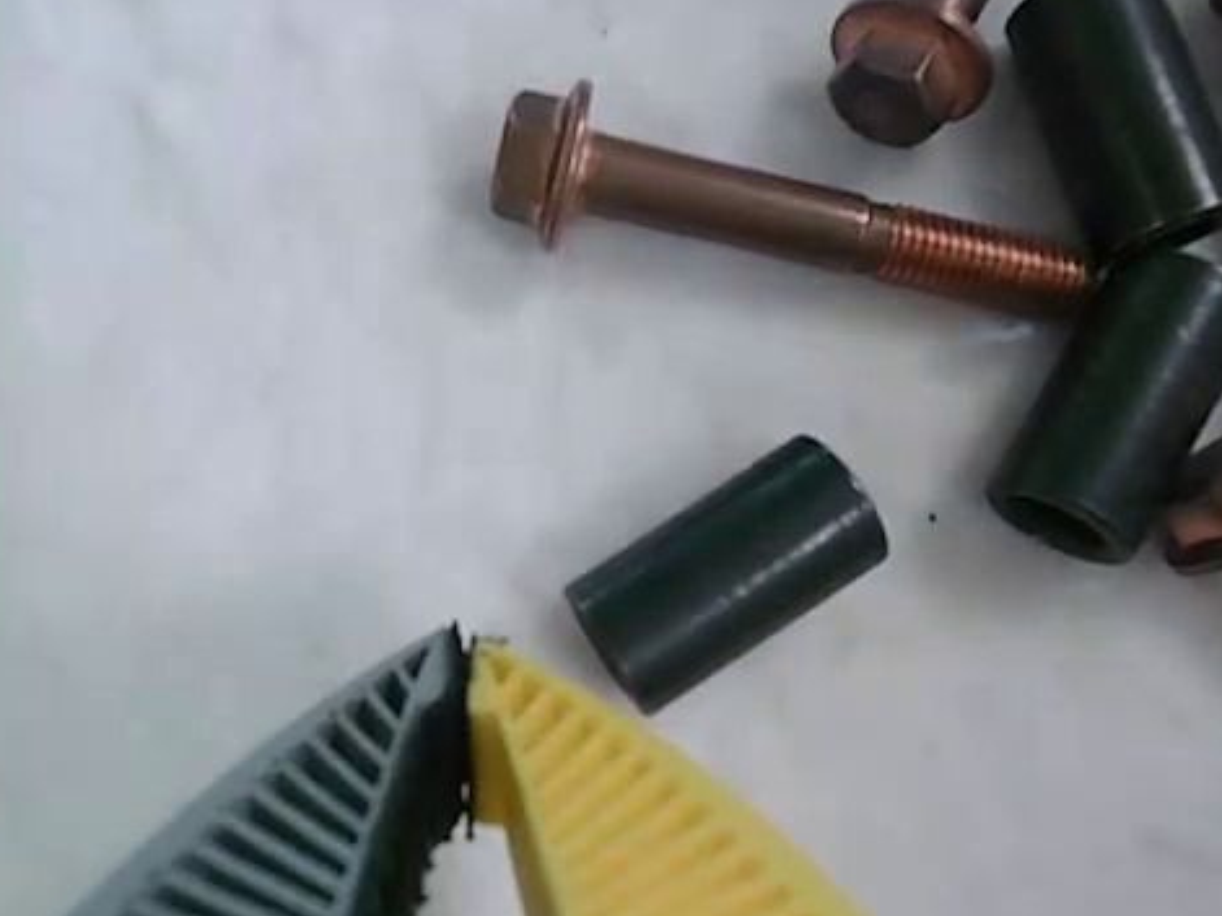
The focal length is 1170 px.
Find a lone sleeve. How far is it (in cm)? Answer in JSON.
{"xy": [727, 572], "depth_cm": 13.5}
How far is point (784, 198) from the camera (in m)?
0.144
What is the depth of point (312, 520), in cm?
14.8
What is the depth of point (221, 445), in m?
0.151
